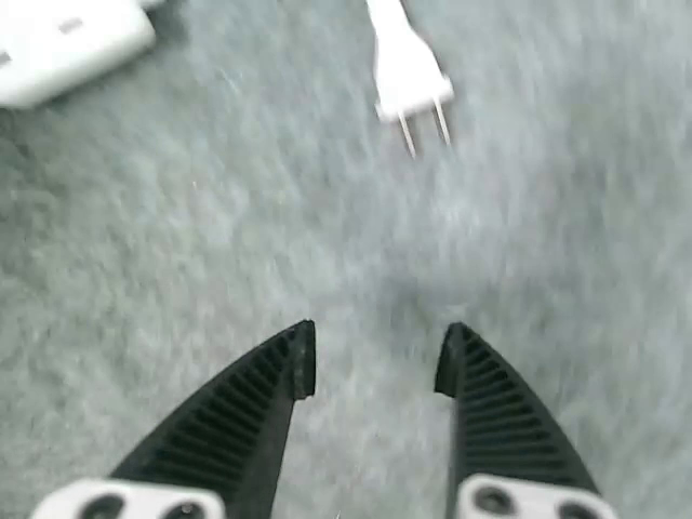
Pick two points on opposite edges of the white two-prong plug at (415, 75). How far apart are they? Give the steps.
Actual size ≈ 2.2 cm
Endpoints: (375, 79), (441, 74)
Size in the image = √((441 - 375)² + (79 - 74)²) = 66 px
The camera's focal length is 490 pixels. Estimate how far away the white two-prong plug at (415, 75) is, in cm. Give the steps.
Distance from the camera = focal length · actual size / size in the image = 490 · 2.2 / 66 = 16.3 cm
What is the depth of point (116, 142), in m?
0.16
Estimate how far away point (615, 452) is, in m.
0.21
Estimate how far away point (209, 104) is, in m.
0.16
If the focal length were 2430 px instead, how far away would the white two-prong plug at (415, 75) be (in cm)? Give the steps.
Distance from the camera = focal length · actual size / size in the image = 2430 · 2.2 / 66 = 81.0 cm
